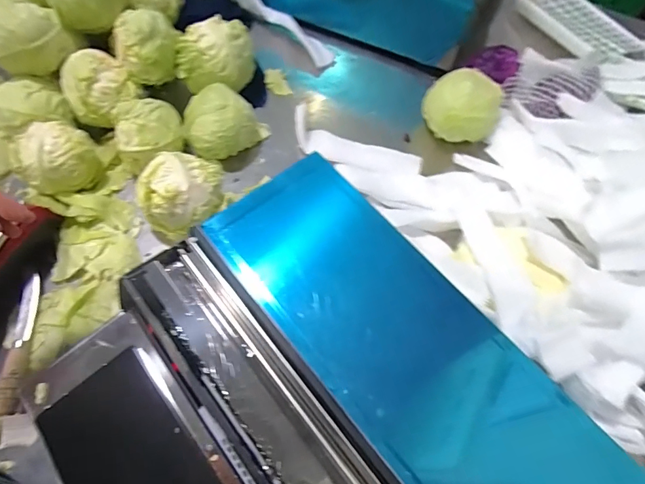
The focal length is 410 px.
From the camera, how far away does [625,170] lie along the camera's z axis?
571 millimetres

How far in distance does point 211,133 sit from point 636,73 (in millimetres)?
751

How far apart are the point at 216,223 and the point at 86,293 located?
0.262 m

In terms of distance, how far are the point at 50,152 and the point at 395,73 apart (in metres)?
0.614

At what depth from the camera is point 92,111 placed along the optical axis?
64.3cm

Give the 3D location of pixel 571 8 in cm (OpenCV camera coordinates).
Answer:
(50.2, -47.3, 89.8)

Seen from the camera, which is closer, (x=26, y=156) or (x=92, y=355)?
(x=92, y=355)

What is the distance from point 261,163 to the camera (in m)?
0.706

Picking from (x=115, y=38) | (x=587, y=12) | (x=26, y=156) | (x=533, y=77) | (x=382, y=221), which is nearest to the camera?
(x=382, y=221)

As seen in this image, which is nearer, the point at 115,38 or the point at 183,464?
the point at 183,464

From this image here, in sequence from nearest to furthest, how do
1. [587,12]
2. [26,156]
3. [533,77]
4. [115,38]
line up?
[26,156], [115,38], [533,77], [587,12]

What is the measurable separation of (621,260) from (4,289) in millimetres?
838

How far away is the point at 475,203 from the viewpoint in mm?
676

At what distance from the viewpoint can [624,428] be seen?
499mm

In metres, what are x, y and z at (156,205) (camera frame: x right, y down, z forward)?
(-0.234, -0.051, 0.560)

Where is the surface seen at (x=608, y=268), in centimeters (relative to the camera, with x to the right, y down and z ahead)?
(35.0, 3.4, 53.6)

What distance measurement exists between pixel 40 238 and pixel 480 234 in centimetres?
69.6

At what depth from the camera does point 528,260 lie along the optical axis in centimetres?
55.8

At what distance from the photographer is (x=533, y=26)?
903mm

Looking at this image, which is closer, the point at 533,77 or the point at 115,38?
the point at 115,38

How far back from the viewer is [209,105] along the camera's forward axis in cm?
62.1

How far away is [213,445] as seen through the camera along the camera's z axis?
405mm

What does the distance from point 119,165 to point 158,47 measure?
0.676 ft
